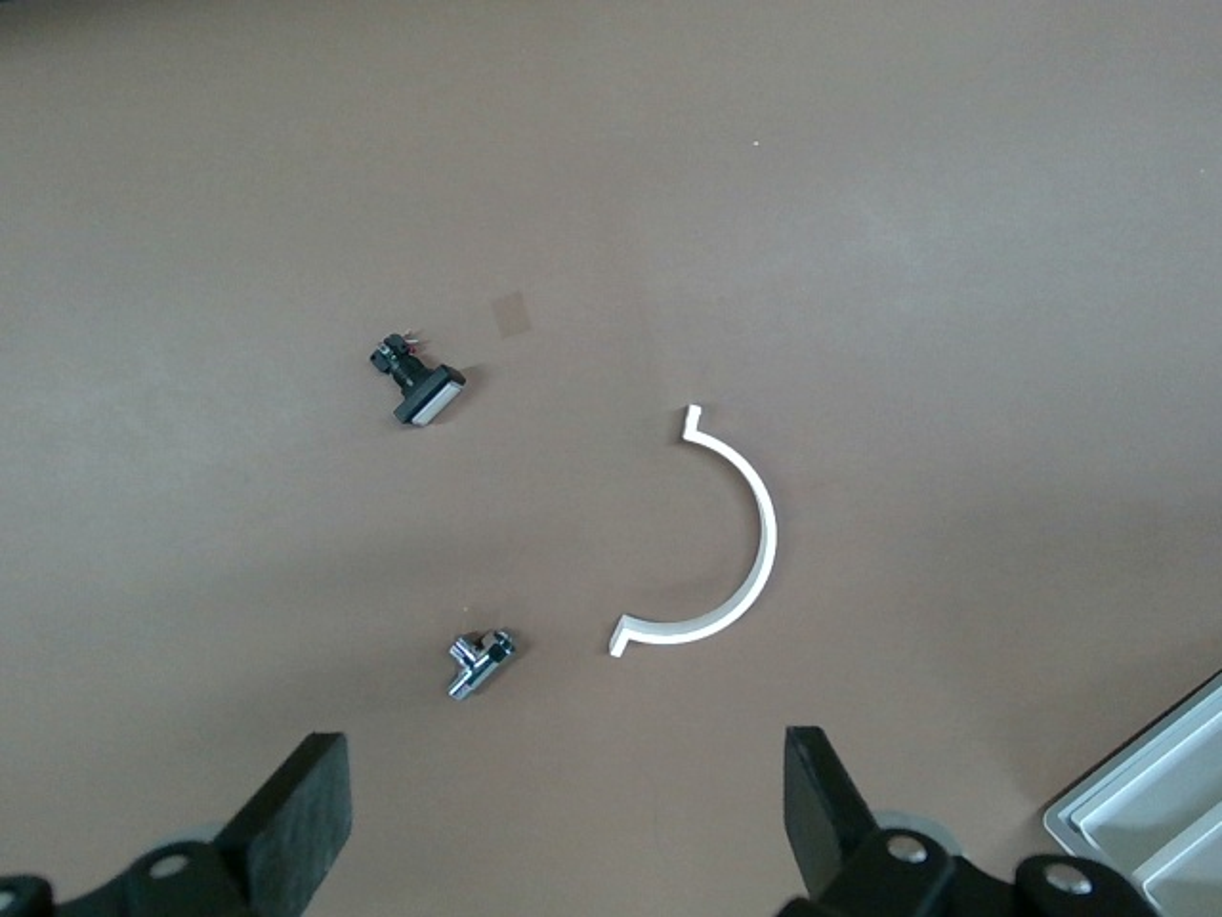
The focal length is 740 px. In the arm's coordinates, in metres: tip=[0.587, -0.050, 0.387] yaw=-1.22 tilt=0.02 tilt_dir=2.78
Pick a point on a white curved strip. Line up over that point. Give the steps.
White curved strip: at (646, 631)
Spot straight below the gripper: (611, 495)
Offset right in the picture ≈ 0.024 m
Offset up in the picture ≈ -0.101 m
Picture right, in the arm's axes = (cos(yaw), sin(yaw)) = (cos(-1.22), sin(-1.22)) = (0.344, -0.939)
Picture up, in the arm's axes = (-sin(yaw), cos(yaw)) = (0.939, 0.344)
Move = offset right × picture right + offset up × picture up = 0.024 × (0.344, -0.939) + (-0.101) × (0.939, 0.344) = (-0.087, -0.057) m
Goal = tip + move = (0.587, -0.050) + (-0.087, -0.057) = (0.500, -0.107) m
Distance to move = √((-0.087)² + (-0.057)²) = 0.104 m
Lined up to begin with (within 0.02 m)? 0.104 ≥ 0.02, so no
